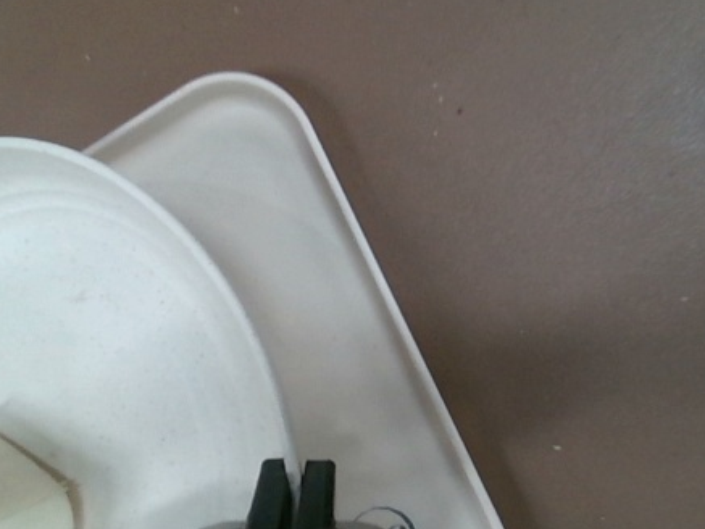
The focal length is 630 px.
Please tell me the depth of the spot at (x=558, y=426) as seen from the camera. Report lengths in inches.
Maybe 7.7 inches.

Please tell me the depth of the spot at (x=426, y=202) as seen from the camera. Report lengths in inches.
Maybe 8.2 inches.

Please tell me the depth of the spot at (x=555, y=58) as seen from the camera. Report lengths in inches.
Maybe 7.7 inches.

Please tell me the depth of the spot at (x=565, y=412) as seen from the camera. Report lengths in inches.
Maybe 7.7 inches.

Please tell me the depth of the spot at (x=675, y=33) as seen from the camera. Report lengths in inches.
Maybe 7.4 inches.

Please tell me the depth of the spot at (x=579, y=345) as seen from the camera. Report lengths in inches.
Maybe 7.7 inches.

